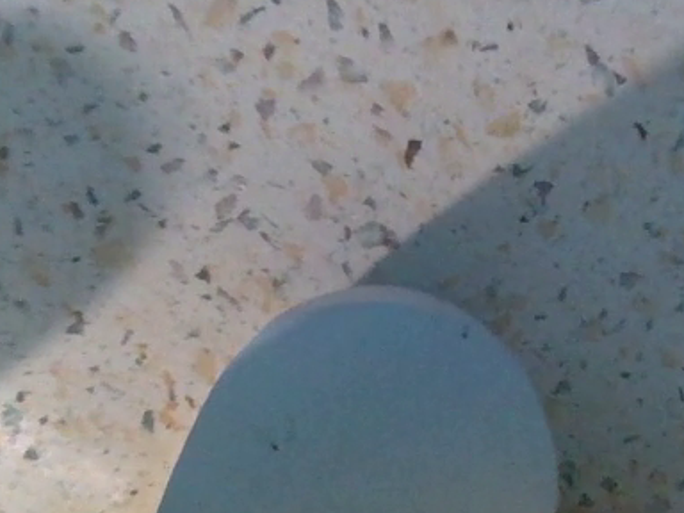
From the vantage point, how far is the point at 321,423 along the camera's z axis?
7.2 centimetres

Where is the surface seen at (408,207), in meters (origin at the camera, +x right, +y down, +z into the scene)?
(0.009, -0.006, 0.093)

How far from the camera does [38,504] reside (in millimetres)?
103

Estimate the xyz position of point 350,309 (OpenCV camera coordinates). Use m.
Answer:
(0.001, 0.006, 0.075)

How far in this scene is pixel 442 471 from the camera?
0.072 metres

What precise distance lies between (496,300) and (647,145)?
2.8 cm

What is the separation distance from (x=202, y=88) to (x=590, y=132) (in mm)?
51

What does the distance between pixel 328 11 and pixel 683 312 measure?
0.200 feet

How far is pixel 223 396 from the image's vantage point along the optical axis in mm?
76

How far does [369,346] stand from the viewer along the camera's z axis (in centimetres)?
7.3

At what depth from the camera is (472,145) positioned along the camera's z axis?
92 millimetres

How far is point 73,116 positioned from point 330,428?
0.057 meters

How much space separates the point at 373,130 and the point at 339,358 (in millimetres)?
34

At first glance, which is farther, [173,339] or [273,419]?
[173,339]

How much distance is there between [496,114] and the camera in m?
0.091

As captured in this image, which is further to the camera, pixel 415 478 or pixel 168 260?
pixel 168 260

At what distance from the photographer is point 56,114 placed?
0.321 feet

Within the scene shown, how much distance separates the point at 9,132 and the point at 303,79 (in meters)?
0.042

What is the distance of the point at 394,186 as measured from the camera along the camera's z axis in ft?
0.307

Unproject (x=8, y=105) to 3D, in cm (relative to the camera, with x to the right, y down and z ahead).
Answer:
(-4.6, -2.1, 9.8)
